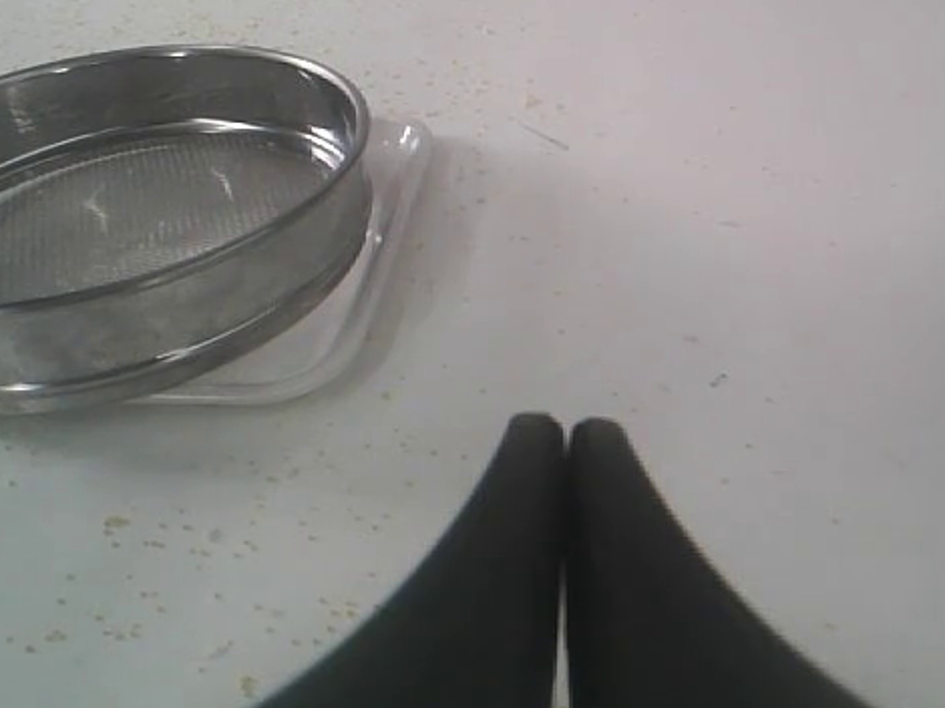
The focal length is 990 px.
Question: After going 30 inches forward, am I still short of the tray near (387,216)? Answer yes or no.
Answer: No.

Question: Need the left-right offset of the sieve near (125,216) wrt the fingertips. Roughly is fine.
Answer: 8 inches left.

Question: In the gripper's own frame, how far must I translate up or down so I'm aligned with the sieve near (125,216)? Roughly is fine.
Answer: 3 inches down.

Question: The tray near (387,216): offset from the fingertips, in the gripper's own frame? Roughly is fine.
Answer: 3 inches left, 3 inches down, 12 inches forward.

